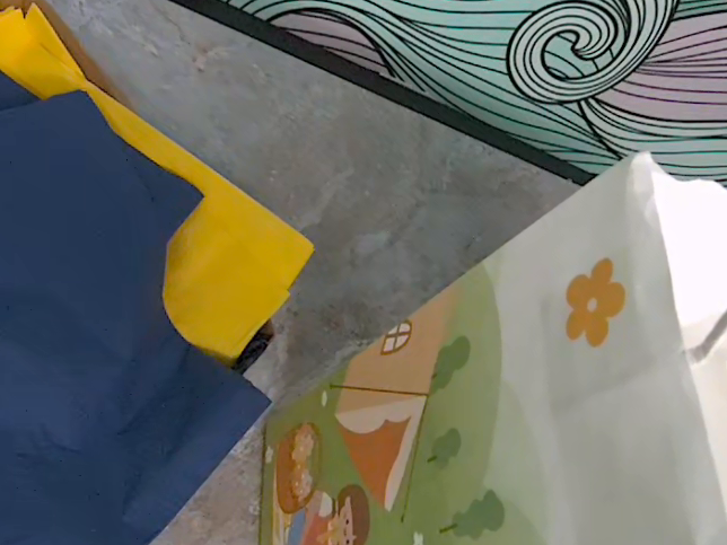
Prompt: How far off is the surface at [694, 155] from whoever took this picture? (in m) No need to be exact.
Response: Roughly 0.74 meters.

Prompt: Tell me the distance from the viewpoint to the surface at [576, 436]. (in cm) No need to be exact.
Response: Maybe 22 centimeters.

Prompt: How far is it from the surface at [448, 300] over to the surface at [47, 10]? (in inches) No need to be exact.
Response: Just about 10 inches.

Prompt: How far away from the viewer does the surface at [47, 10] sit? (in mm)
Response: Roughly 401 millimeters from the viewpoint.

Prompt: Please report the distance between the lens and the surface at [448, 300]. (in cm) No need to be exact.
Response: 30 centimeters or so.

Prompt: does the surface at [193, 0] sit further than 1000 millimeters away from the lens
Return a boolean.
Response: False

